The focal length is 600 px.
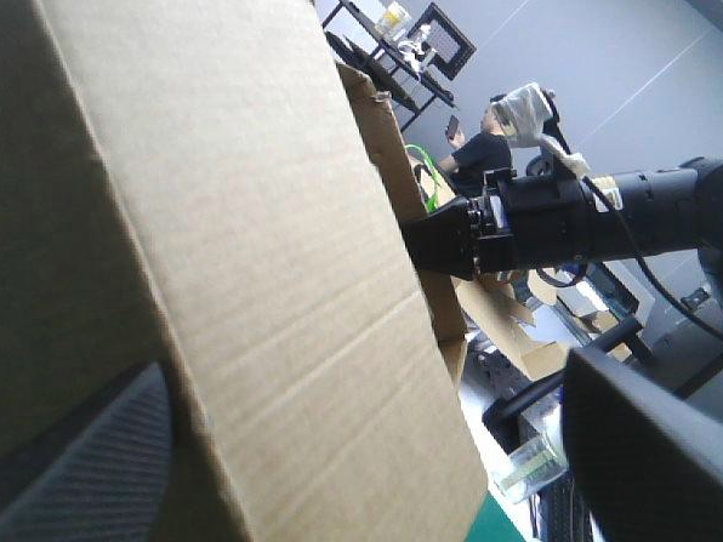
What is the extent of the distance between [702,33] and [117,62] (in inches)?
136.96

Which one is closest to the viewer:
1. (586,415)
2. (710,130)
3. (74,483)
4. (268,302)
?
(74,483)

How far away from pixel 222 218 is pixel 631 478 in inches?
3.77

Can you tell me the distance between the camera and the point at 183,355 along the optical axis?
11.9cm

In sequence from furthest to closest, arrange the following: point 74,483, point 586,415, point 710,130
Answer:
point 710,130, point 586,415, point 74,483

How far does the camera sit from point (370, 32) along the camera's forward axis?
3.031 m

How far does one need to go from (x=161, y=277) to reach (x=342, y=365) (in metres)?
0.060

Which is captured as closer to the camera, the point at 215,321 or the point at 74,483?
the point at 74,483

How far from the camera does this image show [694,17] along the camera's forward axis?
9.629 ft

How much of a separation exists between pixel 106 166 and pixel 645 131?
3342mm

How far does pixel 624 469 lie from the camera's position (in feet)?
0.321

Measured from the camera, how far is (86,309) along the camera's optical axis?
12.0cm

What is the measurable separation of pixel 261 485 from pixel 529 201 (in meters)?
0.358

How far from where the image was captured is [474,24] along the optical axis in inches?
128.25

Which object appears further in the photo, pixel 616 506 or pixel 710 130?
pixel 710 130

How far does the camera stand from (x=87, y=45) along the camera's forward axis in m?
0.119

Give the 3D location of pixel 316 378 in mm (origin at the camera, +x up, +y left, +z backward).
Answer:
(-27, 11, -151)

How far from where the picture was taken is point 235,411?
127mm

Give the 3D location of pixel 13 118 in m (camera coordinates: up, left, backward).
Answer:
(0.030, 0.068, -0.117)

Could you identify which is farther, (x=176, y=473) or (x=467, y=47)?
(x=467, y=47)

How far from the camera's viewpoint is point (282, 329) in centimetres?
14.5

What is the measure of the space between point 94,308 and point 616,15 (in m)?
3.478

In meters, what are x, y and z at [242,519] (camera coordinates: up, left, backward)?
(-0.049, 0.024, -0.122)
